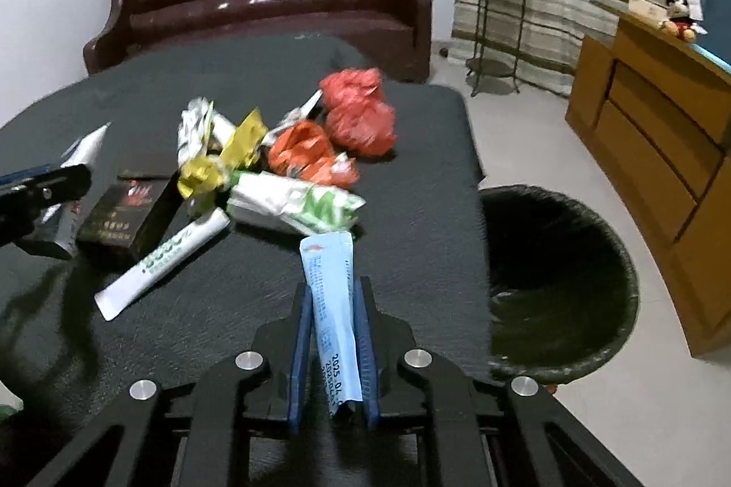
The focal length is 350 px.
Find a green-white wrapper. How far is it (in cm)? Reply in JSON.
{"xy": [296, 209], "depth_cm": 16.7}
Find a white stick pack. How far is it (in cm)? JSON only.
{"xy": [165, 260], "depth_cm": 16.4}
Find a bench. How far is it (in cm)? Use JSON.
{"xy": [411, 234], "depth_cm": 18.6}
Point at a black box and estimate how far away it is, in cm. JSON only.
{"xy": [131, 217], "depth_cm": 17.3}
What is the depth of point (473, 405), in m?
0.06
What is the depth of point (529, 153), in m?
1.26
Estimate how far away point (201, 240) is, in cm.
17.9
